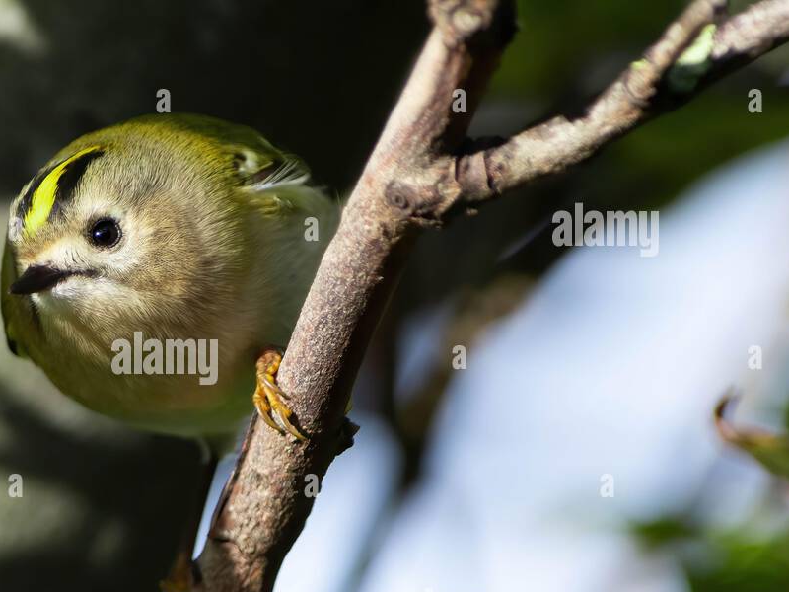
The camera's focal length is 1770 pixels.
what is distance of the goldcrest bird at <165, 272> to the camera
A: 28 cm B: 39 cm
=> A
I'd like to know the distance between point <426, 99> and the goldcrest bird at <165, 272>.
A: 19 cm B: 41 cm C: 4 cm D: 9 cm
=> D
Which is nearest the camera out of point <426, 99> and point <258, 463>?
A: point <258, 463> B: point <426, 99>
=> B
